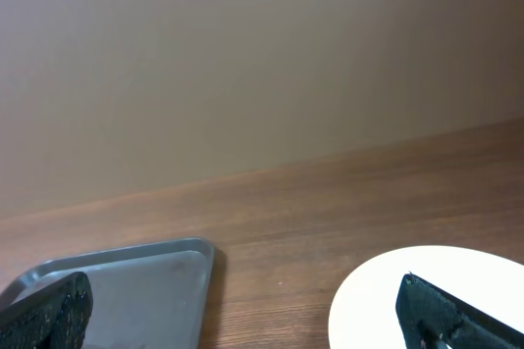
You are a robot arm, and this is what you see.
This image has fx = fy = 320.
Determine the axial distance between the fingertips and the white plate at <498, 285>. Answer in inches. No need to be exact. 5 inches.
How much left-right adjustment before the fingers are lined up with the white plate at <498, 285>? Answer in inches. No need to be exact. Right by 8 inches.
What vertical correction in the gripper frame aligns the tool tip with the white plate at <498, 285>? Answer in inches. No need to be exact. Down by 5 inches.
